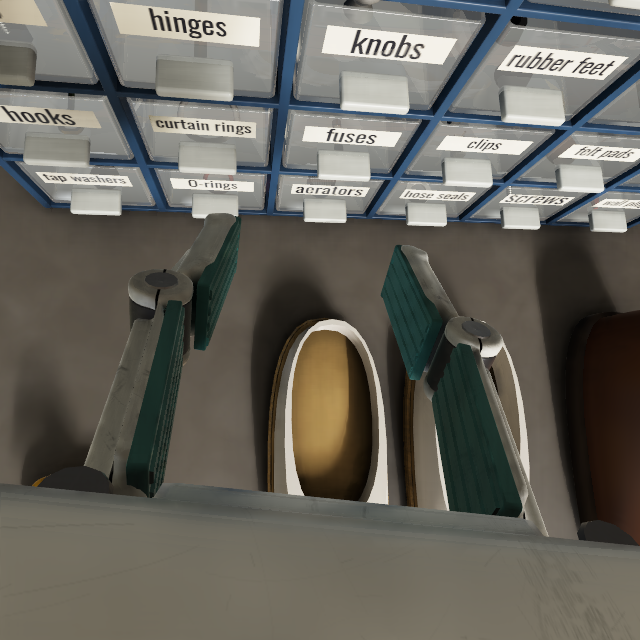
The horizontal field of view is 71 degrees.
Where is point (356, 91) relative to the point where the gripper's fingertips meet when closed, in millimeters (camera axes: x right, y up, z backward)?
(20, 98, -54)

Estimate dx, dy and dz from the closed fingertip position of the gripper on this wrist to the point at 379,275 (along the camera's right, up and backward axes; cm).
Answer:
(5.5, 2.3, -22.8)

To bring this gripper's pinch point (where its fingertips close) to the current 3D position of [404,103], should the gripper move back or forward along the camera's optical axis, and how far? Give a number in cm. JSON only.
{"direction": "forward", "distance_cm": 5.8}

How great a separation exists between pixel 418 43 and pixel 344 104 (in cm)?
4.2

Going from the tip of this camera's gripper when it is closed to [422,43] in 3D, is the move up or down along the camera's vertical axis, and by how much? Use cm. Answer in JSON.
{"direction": "up", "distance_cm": 11.1}

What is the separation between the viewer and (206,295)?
0.130 meters

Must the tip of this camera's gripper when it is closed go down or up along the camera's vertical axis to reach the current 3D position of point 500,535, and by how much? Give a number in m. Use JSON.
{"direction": "down", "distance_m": 0.043}

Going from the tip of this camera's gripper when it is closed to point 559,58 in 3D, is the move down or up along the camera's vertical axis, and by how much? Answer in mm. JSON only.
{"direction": "up", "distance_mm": 111}

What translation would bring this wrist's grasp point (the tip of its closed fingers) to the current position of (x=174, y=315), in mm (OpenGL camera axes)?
(-34, -15, 60)

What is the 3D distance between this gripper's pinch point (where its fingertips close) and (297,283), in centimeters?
21.6

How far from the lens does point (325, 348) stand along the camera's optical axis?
1.194 ft

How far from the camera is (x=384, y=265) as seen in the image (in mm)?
402

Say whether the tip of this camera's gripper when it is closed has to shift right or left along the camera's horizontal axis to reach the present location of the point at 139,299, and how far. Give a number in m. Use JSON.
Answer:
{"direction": "left", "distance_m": 0.045}

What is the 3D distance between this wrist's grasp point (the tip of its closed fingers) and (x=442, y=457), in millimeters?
82

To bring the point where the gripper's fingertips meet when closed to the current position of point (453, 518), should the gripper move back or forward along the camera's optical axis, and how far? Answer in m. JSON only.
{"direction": "back", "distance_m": 0.109}

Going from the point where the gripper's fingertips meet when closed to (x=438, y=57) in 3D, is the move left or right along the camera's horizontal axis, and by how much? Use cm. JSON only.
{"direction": "right", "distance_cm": 5.9}

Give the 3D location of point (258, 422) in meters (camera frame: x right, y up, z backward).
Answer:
(-0.049, -0.082, -0.361)

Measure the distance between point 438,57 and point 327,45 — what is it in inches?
2.13

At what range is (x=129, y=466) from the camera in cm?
7.4

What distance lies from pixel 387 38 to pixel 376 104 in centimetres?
3.0
